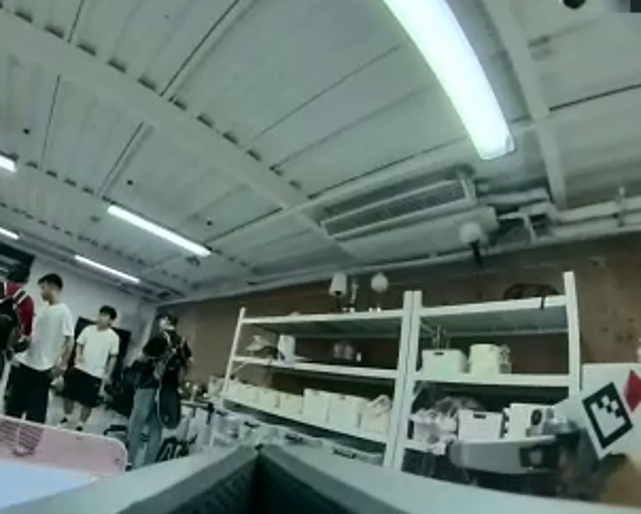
Which is closer to where the photo was taken from, the spot at (531, 347) or the spot at (332, 20)?
the spot at (332, 20)
Work out how far the spot at (187, 162) is from the spot at (285, 221). No need to be exact.
4 ft
Tell me the distance between the camera and the spot at (228, 387). No need to be exact.
10 ft
Looking at this photo, is the spot at (187, 162) or the spot at (285, 221) farther from where the picture was taken?
the spot at (285, 221)
Is the spot at (293, 147) less than 10 ft from the camera? Yes or no?
yes
